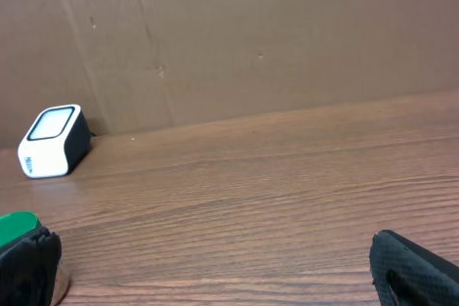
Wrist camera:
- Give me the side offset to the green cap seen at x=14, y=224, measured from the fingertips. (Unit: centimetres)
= 19.5 left
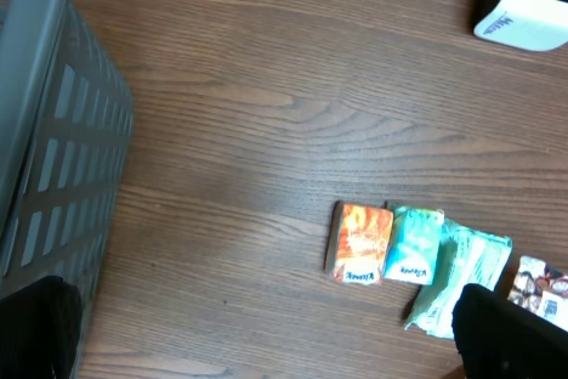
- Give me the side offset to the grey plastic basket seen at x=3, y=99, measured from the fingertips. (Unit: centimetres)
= 7.6 left
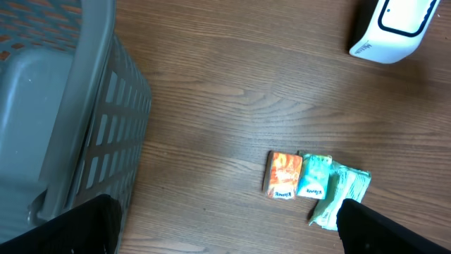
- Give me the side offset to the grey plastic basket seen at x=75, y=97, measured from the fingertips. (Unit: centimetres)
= 7.6 left
